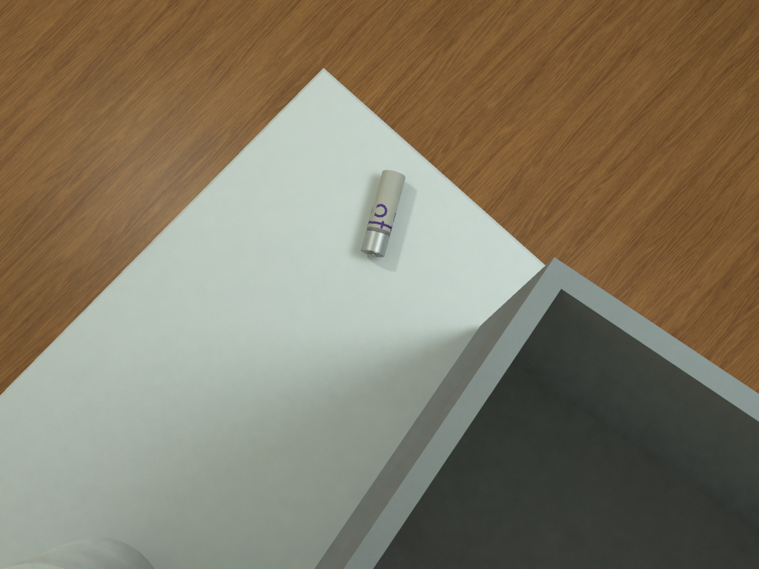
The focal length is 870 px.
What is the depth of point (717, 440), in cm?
34.5
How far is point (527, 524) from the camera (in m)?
0.488
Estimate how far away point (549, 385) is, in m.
0.490
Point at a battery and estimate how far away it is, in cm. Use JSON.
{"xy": [383, 213], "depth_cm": 50.3}
